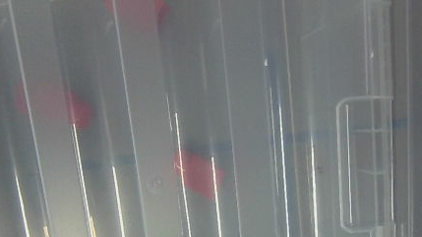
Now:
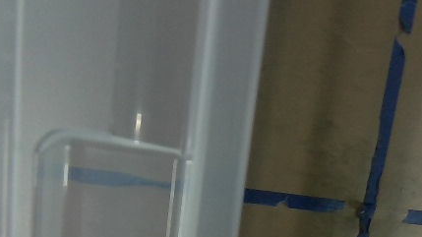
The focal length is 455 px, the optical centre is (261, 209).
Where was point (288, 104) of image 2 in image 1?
out of view
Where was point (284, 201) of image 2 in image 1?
out of view
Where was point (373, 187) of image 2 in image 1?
out of view
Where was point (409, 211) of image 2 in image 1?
out of view
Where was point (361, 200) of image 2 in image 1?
out of view
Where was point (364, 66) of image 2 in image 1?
out of view
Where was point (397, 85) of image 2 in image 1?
out of view
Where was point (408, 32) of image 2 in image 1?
out of view
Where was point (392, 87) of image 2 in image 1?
out of view
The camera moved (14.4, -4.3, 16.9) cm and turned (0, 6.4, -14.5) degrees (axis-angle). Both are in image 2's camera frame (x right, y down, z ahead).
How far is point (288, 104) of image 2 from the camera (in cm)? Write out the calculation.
Same point in image 1: out of view, so can't triangulate
Depth ~ 29.9 cm
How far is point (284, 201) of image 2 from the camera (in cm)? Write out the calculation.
Same point in image 1: out of view, so can't triangulate
Depth ~ 31.3 cm
